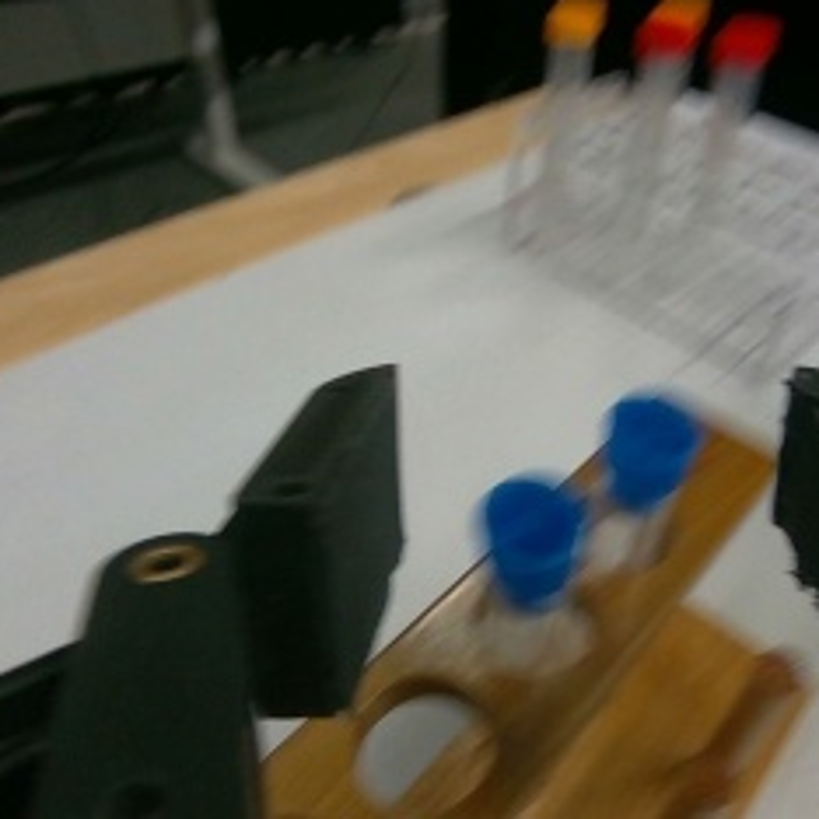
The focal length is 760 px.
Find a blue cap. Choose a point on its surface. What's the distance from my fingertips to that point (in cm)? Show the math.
Where the fingertips would meet: at (586, 450), depth ≈ 11.4 cm
Blue cap: at (533, 512), depth ≈ 11.5 cm
Ahead = object depth - fingertip depth = 11.5 - 11.4 = 0.1 cm
Right of the fingertips ≈ -0.8 cm
Down from the fingertips ≈ 1.0 cm
Distance = √(ahead² + right² + down²) = √(0.1² + (-0.8)² + 1.0²) = 1.3 cm
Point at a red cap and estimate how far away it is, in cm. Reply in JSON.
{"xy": [747, 43], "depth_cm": 30.3}
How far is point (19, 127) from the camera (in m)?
1.83
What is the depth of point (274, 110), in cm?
204.0
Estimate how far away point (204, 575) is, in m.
0.07
